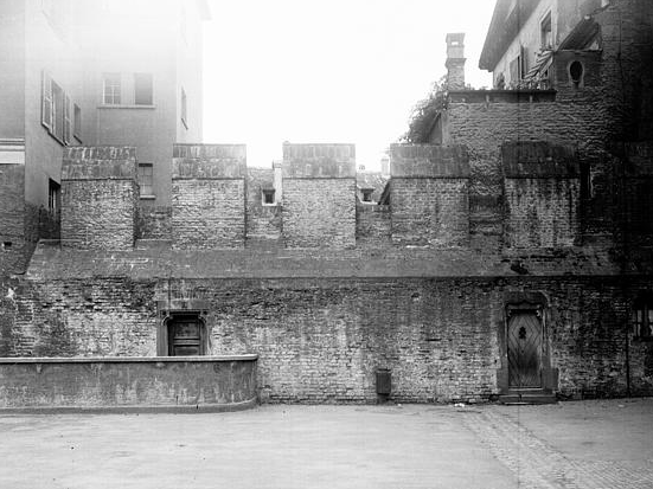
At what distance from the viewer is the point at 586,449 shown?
452 inches

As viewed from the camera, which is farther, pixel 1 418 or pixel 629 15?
pixel 629 15

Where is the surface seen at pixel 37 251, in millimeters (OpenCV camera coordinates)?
(-6378, 157, 18797)

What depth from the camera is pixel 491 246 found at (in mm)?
18731

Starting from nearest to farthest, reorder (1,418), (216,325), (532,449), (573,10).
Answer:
(532,449) < (1,418) < (216,325) < (573,10)

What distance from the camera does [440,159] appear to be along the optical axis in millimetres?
19073

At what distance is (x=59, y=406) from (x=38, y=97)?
7.72 meters

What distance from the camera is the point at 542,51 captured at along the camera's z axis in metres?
22.7

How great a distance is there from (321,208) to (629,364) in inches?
294

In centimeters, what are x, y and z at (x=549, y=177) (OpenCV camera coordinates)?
(497, -151, 1876)

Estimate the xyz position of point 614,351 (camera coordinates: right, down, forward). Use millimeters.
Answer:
(6148, 2277, 17957)

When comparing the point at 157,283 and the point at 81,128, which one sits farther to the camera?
the point at 81,128

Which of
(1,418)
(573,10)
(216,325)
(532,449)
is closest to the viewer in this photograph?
(532,449)

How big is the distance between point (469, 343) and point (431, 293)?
4.43ft

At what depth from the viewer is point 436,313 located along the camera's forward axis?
18.1m

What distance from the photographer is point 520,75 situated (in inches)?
1153

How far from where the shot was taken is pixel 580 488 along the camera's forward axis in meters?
8.99

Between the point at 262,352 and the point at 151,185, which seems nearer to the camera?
the point at 262,352

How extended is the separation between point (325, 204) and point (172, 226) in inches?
136

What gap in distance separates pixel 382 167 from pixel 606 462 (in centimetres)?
4785

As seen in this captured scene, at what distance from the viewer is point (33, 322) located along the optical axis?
59.8 ft

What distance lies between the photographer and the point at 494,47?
33.0 metres

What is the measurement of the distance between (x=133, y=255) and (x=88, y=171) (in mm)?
2165
